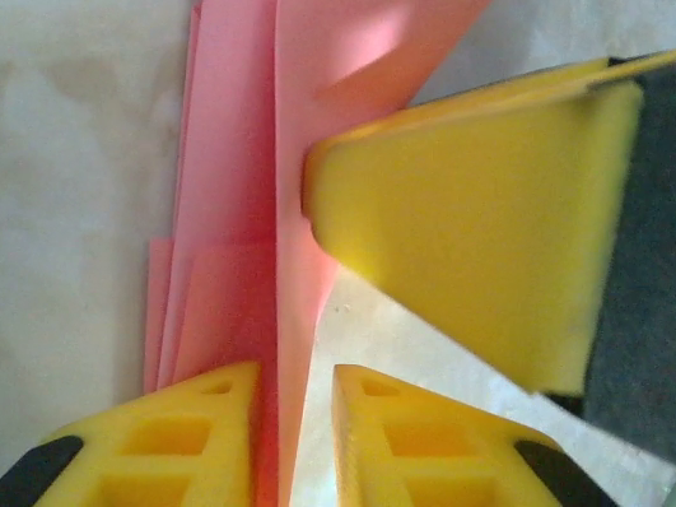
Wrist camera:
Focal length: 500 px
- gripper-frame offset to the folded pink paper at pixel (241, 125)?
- Move 10 mm to the left, 46 mm up and 17 mm forward.
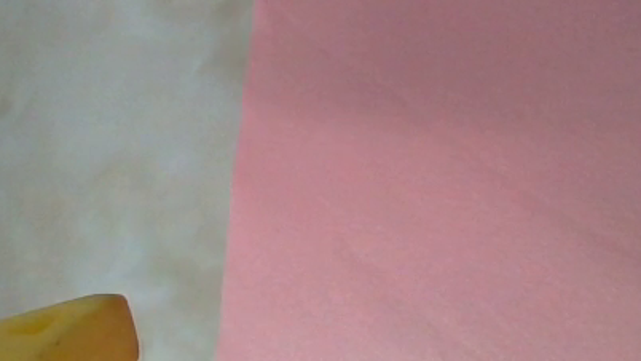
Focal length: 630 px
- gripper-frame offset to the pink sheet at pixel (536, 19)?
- Move 19 mm to the right, 40 mm up and 23 mm forward.
